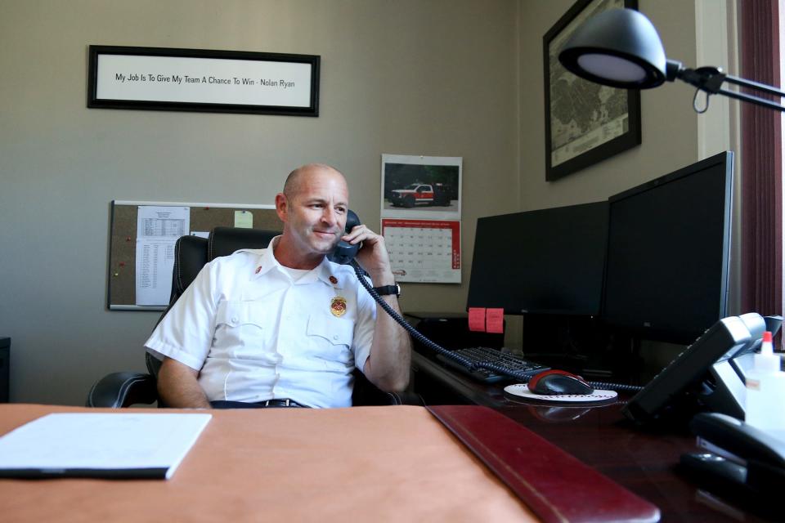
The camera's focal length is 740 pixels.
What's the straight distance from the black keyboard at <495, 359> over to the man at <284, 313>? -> ~0.52 meters.
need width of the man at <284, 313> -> ~0.46 meters.
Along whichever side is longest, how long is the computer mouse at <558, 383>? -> ~0.12 meters.
